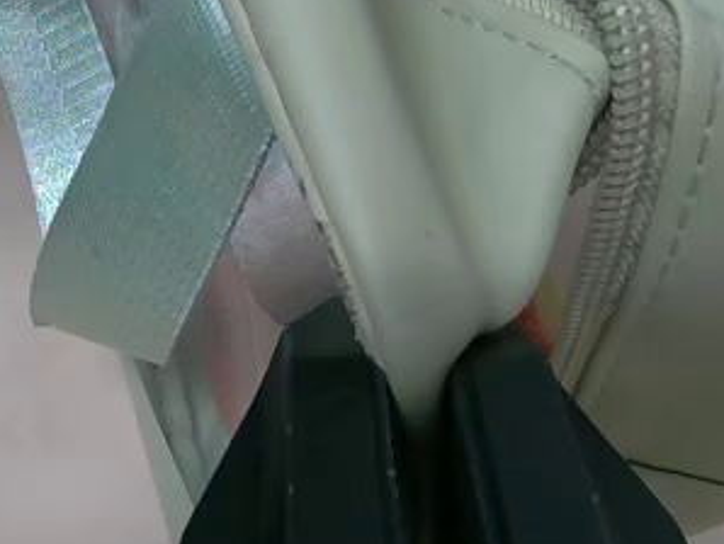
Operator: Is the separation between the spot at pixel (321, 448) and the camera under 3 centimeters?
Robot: no
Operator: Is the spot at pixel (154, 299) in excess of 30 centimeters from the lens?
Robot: no
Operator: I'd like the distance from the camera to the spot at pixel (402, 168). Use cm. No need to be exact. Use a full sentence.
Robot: The spot at pixel (402, 168) is at a depth of 8 centimeters.
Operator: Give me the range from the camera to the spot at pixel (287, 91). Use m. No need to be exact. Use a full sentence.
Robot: From where the picture was taken, the spot at pixel (287, 91) is about 0.08 meters away.
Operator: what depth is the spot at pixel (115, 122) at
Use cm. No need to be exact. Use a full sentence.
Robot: The spot at pixel (115, 122) has a depth from the camera of 11 centimeters.
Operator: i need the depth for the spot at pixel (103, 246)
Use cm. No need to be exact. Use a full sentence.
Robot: The camera is separated from the spot at pixel (103, 246) by 12 centimeters.
